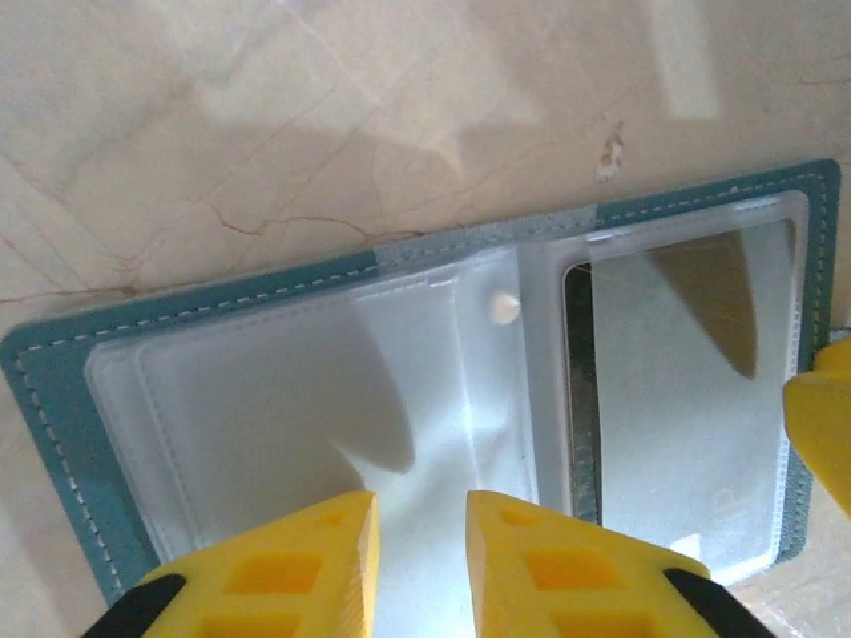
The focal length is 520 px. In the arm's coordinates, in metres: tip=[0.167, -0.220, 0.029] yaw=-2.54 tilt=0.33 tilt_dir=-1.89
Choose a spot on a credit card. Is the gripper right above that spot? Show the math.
Credit card: pixel (678, 386)
Where the gripper would land: (403, 478)
Error right in the picture: about 0.061 m
Error up in the picture: about 0.015 m
Picture right, in the arm's axes = (cos(yaw), sin(yaw)) = (cos(-2.54), sin(-2.54)) = (-0.824, -0.566)
Picture up, in the arm's axes = (-sin(yaw), cos(yaw)) = (0.566, -0.824)
Move = error right * picture right + error up * picture up = 0.061 * (-0.824, -0.566) + 0.015 * (0.566, -0.824) = (-0.042, -0.047) m
New position = tip + move = (0.167, -0.220) + (-0.042, -0.047) = (0.125, -0.267) m
Length of the move = sqrt((-0.042)^2 + (-0.047)^2) = 0.063 m
Lined up (within 0.02 m)? 0.063 >= 0.02, so no
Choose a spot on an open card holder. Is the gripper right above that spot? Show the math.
Open card holder: pixel (47, 379)
Where the gripper would land: (403, 478)
Error right in the picture: about -0.060 m
Error up in the picture: about 0.027 m
Picture right, in the arm's axes = (cos(yaw), sin(yaw)) = (cos(-2.54), sin(-2.54)) = (-0.824, -0.566)
Picture up, in the arm's axes = (-sin(yaw), cos(yaw)) = (0.566, -0.824)
Move = error right * picture right + error up * picture up = -0.060 * (-0.824, -0.566) + 0.027 * (0.566, -0.824) = (0.065, 0.012) m
New position = tip + move = (0.167, -0.220) + (0.065, 0.012) = (0.232, -0.208) m
Length of the move = sqrt(0.065^2 + 0.012^2) = 0.066 m
Lined up (within 0.02 m)? 0.066 >= 0.02, so no
